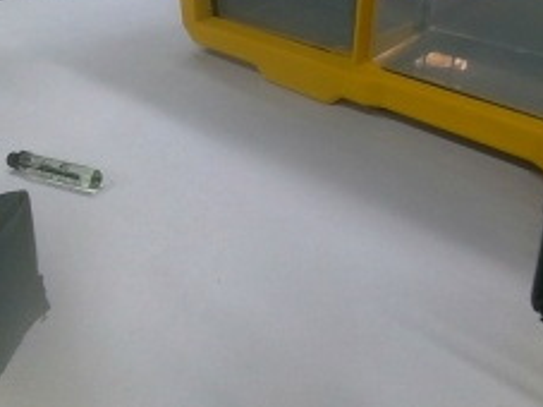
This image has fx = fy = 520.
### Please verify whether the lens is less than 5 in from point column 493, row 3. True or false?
False

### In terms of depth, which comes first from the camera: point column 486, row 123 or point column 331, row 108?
Point column 486, row 123

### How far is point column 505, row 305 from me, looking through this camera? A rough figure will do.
Approx. 7 in

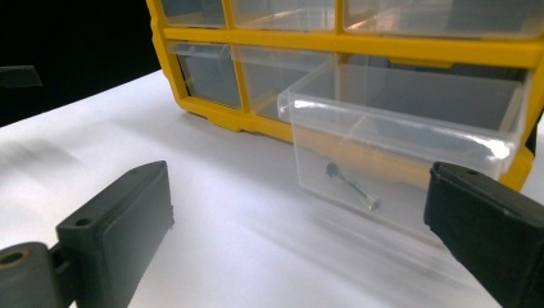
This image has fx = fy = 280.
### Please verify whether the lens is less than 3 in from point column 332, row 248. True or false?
False

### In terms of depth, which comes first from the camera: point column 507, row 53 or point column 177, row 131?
Point column 507, row 53

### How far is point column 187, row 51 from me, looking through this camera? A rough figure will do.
Approx. 13 in

